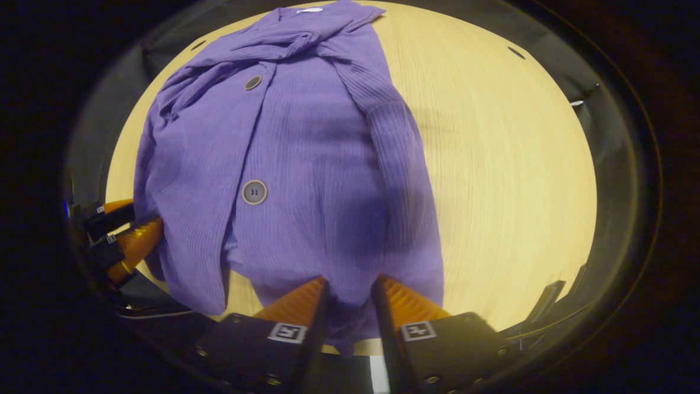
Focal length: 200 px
- lens-to-cardigan near (303, 143) distance (cm): 12.4
- pixel (326, 99) distance from viewpoint (cm): 12.9
- estimated depth of pixel (191, 201) (cm): 11.8
- direct distance pixel (246, 102)–the cardigan near (303, 143) (cm): 7.4
